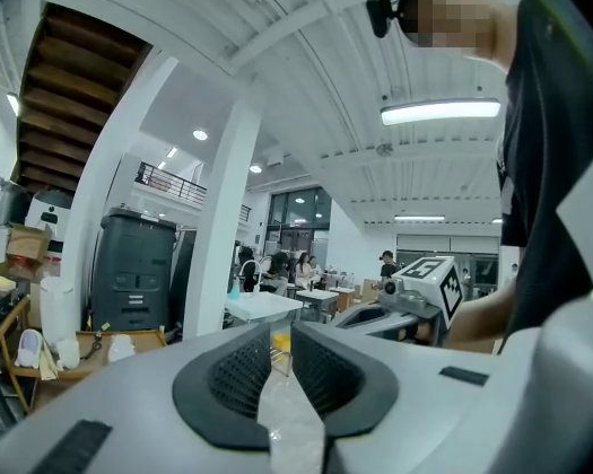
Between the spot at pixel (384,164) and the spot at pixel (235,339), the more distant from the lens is the spot at pixel (384,164).
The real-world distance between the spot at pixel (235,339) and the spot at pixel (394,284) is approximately 0.7 feet.
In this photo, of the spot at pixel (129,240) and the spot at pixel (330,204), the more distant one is the spot at pixel (330,204).
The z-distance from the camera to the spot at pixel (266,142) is 13.2 feet.
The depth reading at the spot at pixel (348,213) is 14.9 feet.
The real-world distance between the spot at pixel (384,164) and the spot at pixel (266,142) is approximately 9.5 feet.
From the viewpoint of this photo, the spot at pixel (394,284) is 0.7 feet away.
